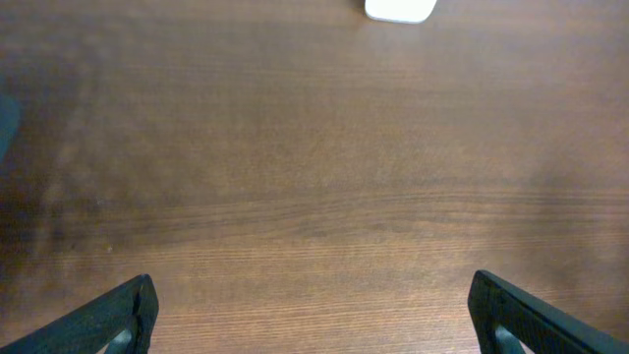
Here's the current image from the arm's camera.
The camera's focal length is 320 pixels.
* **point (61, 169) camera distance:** 279 mm.
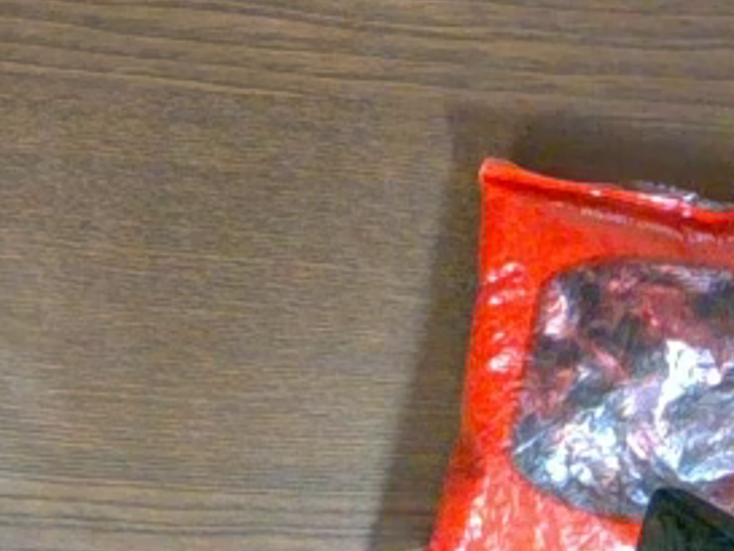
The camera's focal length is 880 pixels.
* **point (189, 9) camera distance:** 262 mm.
